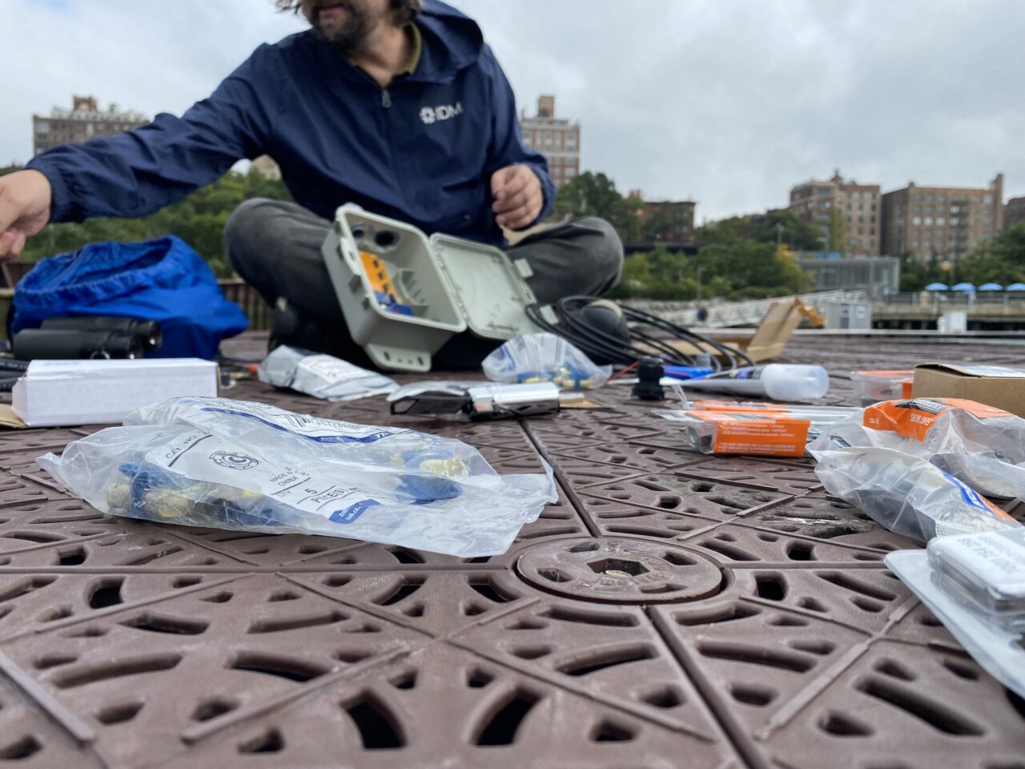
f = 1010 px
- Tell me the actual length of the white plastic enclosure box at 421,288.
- ~0.33 metres
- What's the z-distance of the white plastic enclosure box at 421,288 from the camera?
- ~1.43 metres
